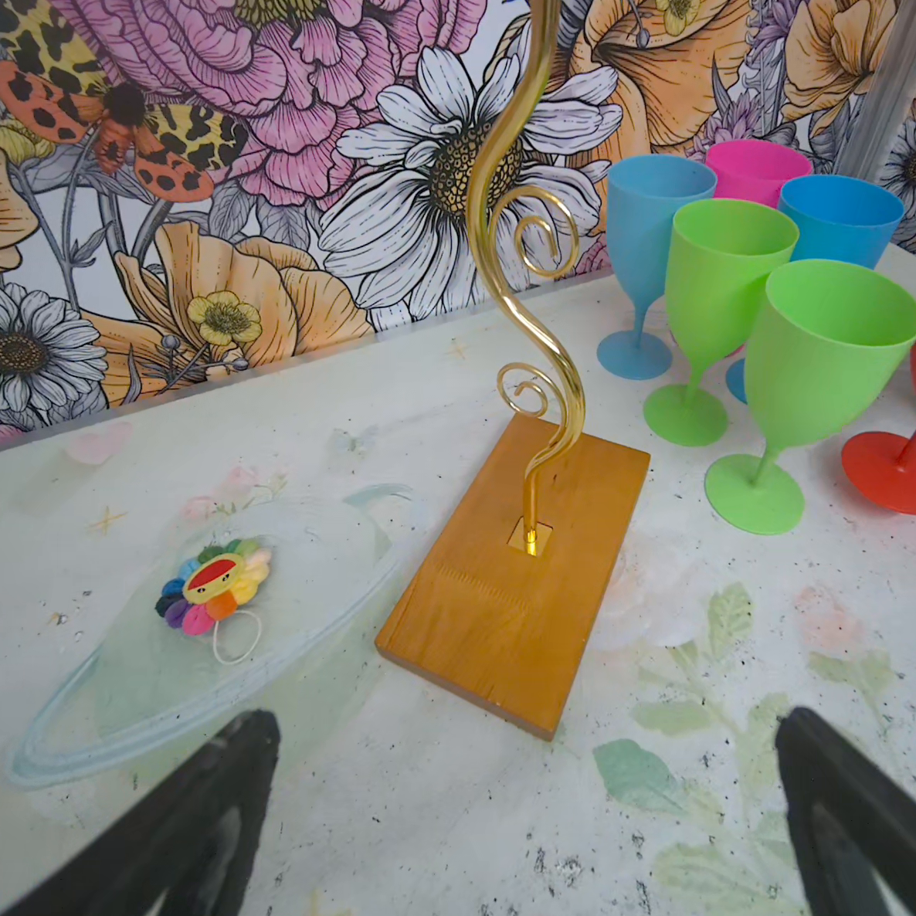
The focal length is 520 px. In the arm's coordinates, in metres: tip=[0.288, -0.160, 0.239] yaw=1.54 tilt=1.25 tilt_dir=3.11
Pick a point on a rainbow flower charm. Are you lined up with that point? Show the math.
Rainbow flower charm: at (218, 581)
Going straight down, the gripper lands at: (533, 912)
Gap right in the picture ≈ -0.209 m
Gap up in the picture ≈ 0.163 m
Picture right, in the arm's axes = (cos(yaw), sin(yaw)) = (cos(1.54), sin(1.54)) = (0.031, 1.000)
Picture up, in the arm's axes = (-sin(yaw), cos(yaw)) = (-1.000, 0.031)
Move = gap right · picture right + gap up · picture up = -0.209 · (0.031, 1.000) + 0.163 · (-1.000, 0.031) = (-0.169, -0.204) m
Goal = tip + move = (0.288, -0.160) + (-0.169, -0.204) = (0.119, -0.364) m
Distance to move = √((-0.169)² + (-0.204)²) = 0.265 m
Lined up (within 0.02 m)? 0.265 ≥ 0.02, so no
